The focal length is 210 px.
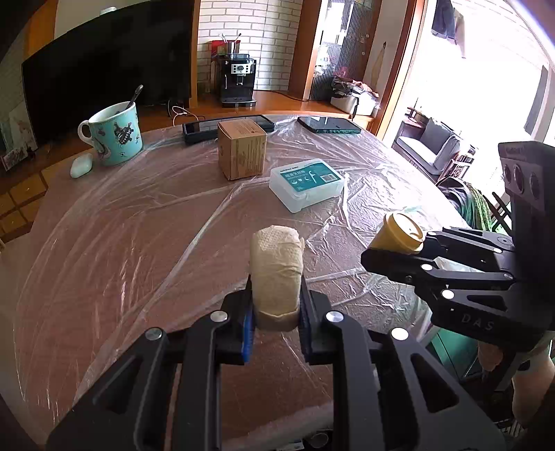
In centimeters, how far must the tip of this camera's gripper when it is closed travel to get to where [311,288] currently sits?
5.9

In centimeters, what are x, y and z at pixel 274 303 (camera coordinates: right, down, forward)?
(0.0, 3.2, 8.6)

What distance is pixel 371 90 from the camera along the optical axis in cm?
133.0

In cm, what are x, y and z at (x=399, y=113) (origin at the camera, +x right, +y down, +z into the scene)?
(107.5, -98.5, 143.5)

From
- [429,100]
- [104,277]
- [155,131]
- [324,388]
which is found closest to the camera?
[324,388]

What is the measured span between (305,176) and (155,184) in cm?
18.6

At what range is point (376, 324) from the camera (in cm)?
15.9

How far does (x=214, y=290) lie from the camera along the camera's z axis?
0.539ft

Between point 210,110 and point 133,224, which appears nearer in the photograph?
point 133,224

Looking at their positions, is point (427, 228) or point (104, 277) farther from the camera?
point (427, 228)

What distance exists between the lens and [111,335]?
0.117m

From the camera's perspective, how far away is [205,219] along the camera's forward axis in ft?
0.691

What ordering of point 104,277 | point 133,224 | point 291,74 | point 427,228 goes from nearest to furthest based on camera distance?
point 104,277 < point 133,224 < point 427,228 < point 291,74

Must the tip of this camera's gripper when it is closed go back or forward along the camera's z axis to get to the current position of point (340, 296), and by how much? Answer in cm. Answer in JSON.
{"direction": "forward", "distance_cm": 4.4}

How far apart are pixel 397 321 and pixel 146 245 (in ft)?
0.822

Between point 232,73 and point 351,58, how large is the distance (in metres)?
1.089

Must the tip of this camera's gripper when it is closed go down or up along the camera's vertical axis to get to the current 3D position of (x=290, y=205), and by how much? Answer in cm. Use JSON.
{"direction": "up", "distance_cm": 5.7}

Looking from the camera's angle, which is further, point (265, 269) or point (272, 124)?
point (272, 124)

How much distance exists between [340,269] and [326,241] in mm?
34

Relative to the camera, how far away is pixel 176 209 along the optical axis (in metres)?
0.214

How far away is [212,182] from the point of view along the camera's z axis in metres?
0.250

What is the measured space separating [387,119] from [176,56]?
1654 mm

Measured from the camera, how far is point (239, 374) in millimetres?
123

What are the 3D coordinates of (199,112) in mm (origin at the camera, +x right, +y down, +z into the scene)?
(-457, -683, 1091)

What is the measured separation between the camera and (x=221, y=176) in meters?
0.260

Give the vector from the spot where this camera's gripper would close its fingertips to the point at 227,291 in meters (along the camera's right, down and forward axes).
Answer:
(-0.039, 0.018, 0.035)

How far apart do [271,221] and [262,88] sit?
1800mm
